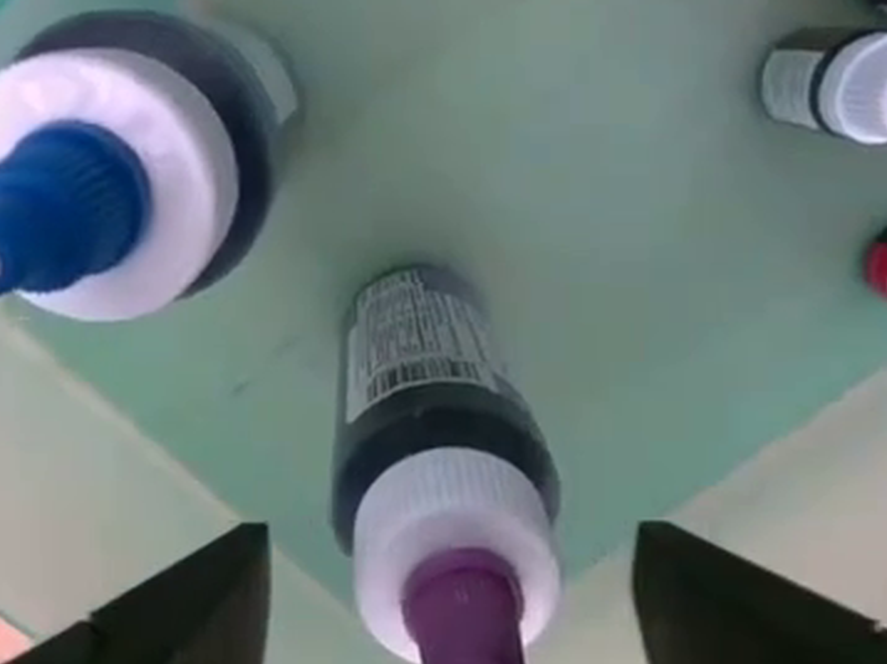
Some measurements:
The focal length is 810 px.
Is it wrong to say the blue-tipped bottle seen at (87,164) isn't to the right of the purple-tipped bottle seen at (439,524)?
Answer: no
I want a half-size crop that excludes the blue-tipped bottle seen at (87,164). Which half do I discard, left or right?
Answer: left
